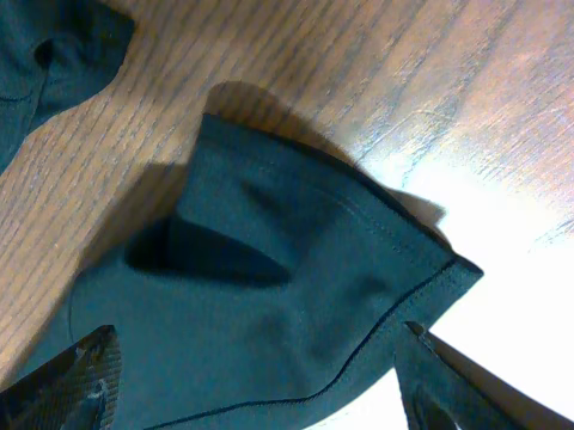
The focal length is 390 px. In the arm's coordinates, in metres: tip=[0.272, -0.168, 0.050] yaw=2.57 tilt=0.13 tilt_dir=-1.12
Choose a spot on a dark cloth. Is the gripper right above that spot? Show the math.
Dark cloth: pixel (260, 293)
Where the gripper would land: (266, 287)
Offset right in the image ≈ -0.002 m
Offset up in the image ≈ -0.002 m
Image right, in the arm's axes = (cos(yaw), sin(yaw)) = (cos(2.57), sin(2.57)) = (-0.841, 0.541)
Image up, in the arm's axes = (-sin(yaw), cos(yaw)) = (-0.541, -0.841)
Move = offset right · image right + offset up · image up = -0.002 · (-0.841, 0.541) + (-0.002) · (-0.541, -0.841) = (0.003, 0.001) m
New position = tip + move = (0.272, -0.168) + (0.003, 0.001) = (0.275, -0.167) m
Length of the move = √(0.003² + 0.001²) = 0.003 m
Lined up (within 0.02 m)? 0.003 < 0.02, so yes
